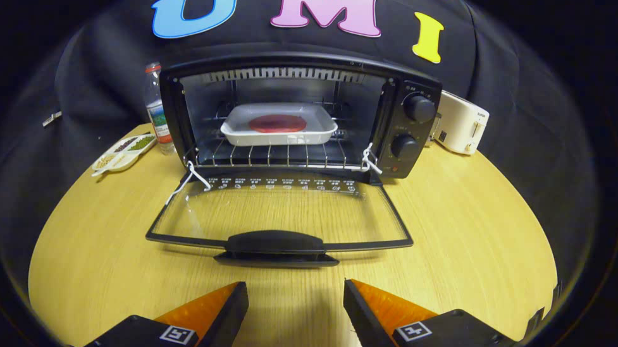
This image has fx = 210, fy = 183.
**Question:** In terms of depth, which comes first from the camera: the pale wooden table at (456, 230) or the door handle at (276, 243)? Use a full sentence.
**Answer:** Checking the pale wooden table at (456, 230) against the door handle at (276, 243), the one with less depth is the door handle.

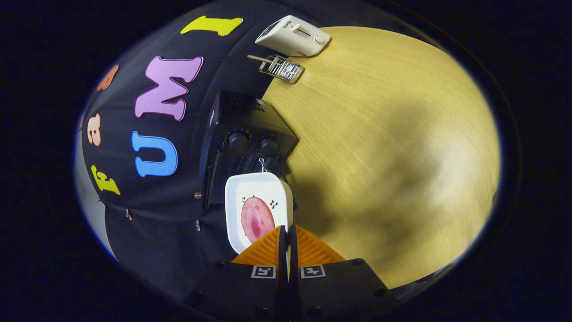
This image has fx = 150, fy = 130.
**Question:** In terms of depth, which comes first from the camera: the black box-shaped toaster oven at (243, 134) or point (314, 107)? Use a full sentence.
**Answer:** Checking the black box-shaped toaster oven at (243, 134) against point (314, 107), the one with less depth is the black box-shaped toaster oven at (243, 134).

